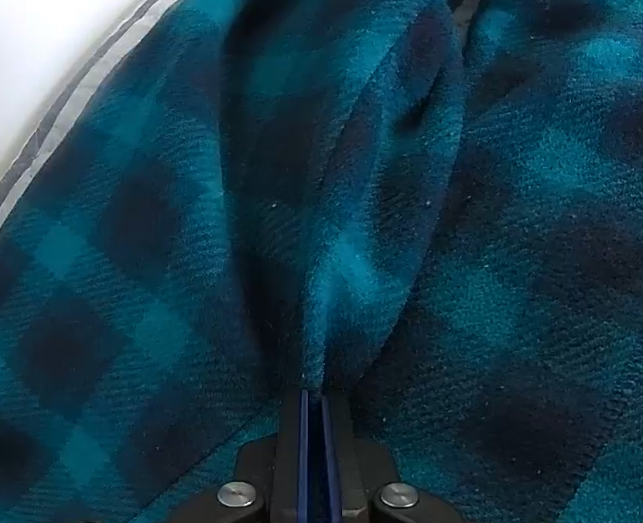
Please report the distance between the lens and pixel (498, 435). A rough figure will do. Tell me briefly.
About 10 cm.

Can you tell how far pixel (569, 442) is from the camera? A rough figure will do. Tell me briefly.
Roughly 9 cm.

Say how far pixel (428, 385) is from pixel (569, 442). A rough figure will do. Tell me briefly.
Approximately 4 cm.

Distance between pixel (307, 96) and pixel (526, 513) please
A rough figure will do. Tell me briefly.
About 12 cm, straight-line.

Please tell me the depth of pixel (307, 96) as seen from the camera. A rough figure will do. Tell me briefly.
Close to 12 cm.

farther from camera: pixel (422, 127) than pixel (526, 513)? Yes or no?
yes

